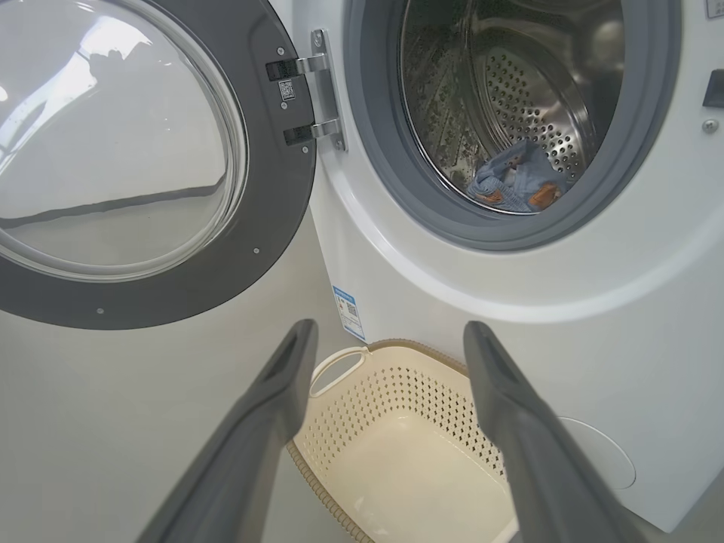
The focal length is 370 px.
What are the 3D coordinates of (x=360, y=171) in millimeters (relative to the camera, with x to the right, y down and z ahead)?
(-4, -136, 518)

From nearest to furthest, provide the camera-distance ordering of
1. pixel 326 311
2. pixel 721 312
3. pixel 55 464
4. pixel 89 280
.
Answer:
pixel 721 312
pixel 89 280
pixel 55 464
pixel 326 311

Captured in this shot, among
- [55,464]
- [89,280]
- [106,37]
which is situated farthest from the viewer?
[55,464]

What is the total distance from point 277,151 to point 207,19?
0.144 metres

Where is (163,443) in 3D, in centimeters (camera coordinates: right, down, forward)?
(-34.4, 29.7, 62.3)

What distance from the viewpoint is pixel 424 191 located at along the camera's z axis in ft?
1.571

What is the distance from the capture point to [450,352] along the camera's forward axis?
0.514 m

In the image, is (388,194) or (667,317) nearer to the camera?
(667,317)

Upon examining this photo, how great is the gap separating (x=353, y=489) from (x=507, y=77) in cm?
73.3

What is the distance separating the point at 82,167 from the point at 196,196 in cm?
11.1

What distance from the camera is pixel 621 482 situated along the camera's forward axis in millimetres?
380

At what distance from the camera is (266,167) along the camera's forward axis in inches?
18.86

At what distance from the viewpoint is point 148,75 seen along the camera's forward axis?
0.387m

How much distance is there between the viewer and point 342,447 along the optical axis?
21.44 inches

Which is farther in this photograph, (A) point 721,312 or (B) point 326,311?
(B) point 326,311

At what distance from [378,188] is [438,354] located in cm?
24.2

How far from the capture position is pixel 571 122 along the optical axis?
611mm

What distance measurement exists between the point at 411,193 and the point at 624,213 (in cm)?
23.9

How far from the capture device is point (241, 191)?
1.560 feet

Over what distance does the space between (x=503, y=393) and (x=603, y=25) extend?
26.28 inches

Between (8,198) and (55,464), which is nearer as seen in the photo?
(8,198)

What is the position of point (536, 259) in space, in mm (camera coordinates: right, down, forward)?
(175, -13, 367)

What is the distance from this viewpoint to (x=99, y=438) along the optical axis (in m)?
0.642
